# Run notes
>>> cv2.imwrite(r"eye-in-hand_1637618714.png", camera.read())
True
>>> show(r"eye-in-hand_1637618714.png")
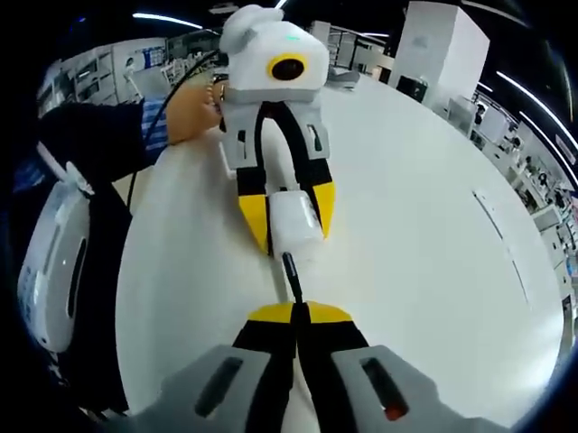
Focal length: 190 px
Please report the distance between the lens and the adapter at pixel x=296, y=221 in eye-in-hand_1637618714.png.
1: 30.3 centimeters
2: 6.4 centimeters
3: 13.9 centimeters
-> 3
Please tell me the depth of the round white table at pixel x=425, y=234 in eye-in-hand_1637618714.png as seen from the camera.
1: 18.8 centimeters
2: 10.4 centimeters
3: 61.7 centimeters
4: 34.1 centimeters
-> 1
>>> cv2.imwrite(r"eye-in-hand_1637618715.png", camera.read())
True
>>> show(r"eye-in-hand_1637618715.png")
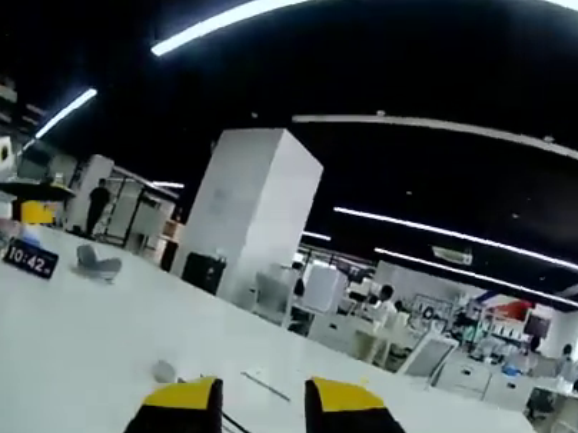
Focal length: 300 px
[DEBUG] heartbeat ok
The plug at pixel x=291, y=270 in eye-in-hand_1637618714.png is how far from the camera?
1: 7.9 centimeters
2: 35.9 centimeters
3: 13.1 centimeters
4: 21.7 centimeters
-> 3
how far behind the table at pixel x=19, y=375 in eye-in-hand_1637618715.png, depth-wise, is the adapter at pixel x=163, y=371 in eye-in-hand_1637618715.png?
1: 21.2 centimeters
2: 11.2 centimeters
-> 1
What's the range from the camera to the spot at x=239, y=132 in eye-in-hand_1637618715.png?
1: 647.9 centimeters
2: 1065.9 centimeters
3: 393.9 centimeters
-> 3
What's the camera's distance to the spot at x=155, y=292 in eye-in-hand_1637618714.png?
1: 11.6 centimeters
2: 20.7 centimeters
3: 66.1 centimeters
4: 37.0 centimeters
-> 1
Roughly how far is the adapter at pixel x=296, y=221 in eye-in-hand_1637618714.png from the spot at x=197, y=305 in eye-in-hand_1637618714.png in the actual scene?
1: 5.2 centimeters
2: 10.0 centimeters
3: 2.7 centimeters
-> 2
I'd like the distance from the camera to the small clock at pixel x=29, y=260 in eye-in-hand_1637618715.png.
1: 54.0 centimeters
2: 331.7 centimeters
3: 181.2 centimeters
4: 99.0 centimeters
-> 1
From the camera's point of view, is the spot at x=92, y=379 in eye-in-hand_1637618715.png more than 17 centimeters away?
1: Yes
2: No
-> 1
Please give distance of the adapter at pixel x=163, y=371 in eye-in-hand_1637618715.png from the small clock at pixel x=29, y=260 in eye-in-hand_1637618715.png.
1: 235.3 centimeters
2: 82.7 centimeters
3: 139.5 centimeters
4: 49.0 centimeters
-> 4
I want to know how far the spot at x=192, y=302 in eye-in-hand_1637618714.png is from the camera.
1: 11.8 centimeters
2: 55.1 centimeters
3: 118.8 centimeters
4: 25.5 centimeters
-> 1
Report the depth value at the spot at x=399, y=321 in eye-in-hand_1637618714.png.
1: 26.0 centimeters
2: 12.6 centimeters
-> 2
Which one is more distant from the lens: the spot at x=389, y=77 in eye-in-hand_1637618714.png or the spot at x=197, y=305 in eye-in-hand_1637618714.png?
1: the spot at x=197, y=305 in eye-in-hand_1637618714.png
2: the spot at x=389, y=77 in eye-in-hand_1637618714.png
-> 2
